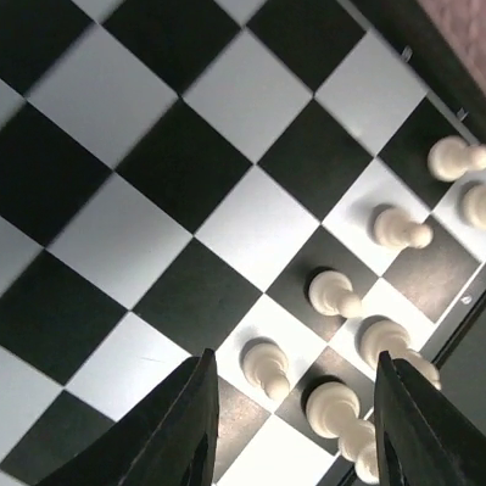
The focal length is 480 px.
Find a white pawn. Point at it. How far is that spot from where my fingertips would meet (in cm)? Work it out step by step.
Where the fingertips would meet: pixel (298, 381), depth ≈ 9.6 cm
White pawn: pixel (454, 158), depth ≈ 17.2 cm
Forward = object depth - fingertip depth = 17.2 - 9.6 = 7.6 cm
Right of the fingertips ≈ 5.7 cm
Down from the fingertips ≈ -5.4 cm
Total distance = √(forward² + right² + down²) = √(7.6² + 5.7² + (-5.4)²) = 10.9 cm
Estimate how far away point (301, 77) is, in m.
0.163
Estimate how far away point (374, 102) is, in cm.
17.1
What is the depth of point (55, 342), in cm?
14.8
